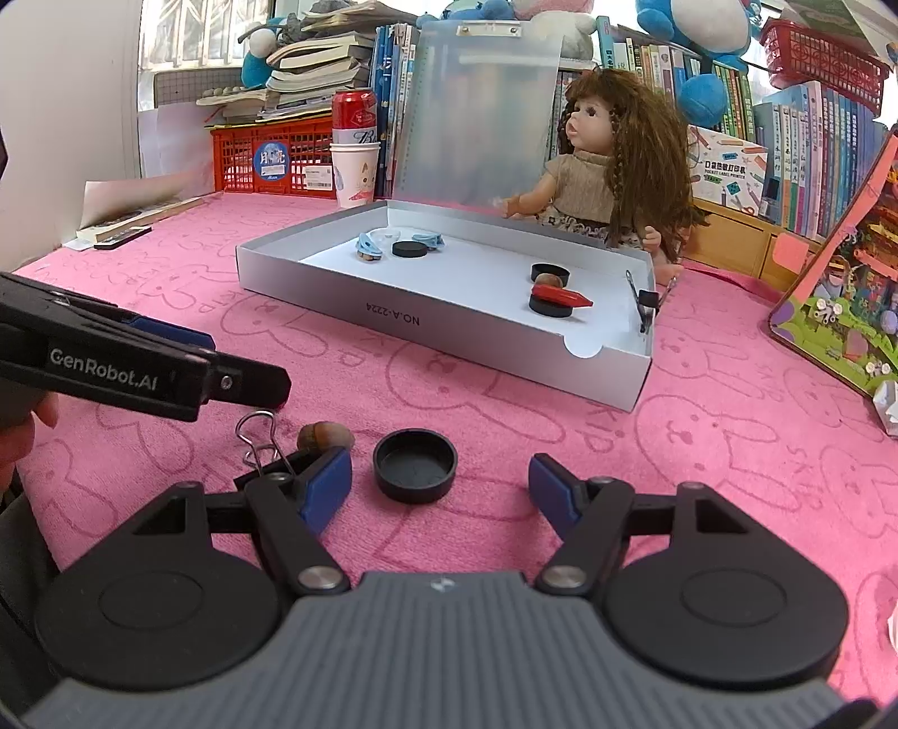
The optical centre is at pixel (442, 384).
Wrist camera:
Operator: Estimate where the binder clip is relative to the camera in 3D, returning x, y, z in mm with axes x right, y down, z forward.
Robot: [-81, 39, 174]
